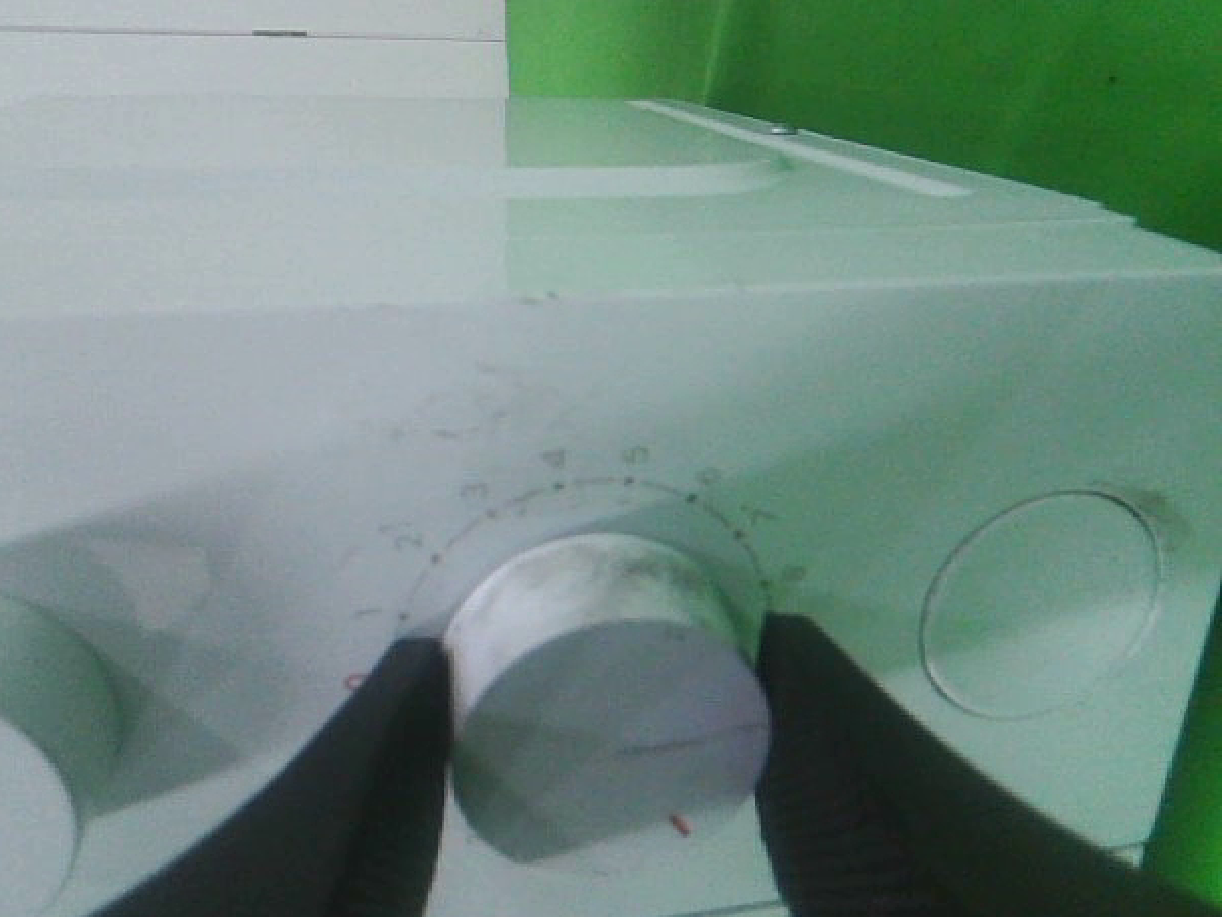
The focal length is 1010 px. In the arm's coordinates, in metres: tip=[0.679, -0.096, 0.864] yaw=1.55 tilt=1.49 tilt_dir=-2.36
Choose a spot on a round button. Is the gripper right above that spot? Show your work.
Round button: pixel (1041, 604)
Going straight down, the gripper lands at: (579, 708)
Offset right in the image ≈ 0.002 m
Offset up in the image ≈ 0.014 m
Image right, in the arm's axes = (cos(yaw), sin(yaw)) = (cos(1.55), sin(1.55)) = (0.021, 1.000)
Image up, in the arm's axes = (-sin(yaw), cos(yaw)) = (-1.000, 0.021)
Move = offset right · image right + offset up · image up = 0.002 · (0.021, 1.000) + 0.014 · (-1.000, 0.021) = (-0.014, 0.002) m
New position = tip + move = (0.679, -0.096) + (-0.014, 0.002) = (0.665, -0.094) m
Length of the move = √((-0.014)² + 0.002²) = 0.014 m
Lined up (within 0.02 m)? 0.014 < 0.02, so yes
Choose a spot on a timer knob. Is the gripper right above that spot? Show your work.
Timer knob: pixel (604, 693)
Going straight down, the gripper lands at: (579, 708)
Offset right in the image ≈ 0.015 m
Offset up in the image ≈ -0.001 m
Image right, in the arm's axes = (cos(yaw), sin(yaw)) = (cos(1.55), sin(1.55)) = (0.021, 1.000)
Image up, in the arm's axes = (-sin(yaw), cos(yaw)) = (-1.000, 0.021)
Move = offset right · image right + offset up · image up = 0.015 · (0.021, 1.000) + (-0.001) · (-1.000, 0.021) = (0.001, 0.015) m
New position = tip + move = (0.679, -0.096) + (0.001, 0.015) = (0.680, -0.081) m
Length of the move = √(0.001² + 0.015²) = 0.015 m
Lined up (within 0.02 m)? 0.015 < 0.02, so yes
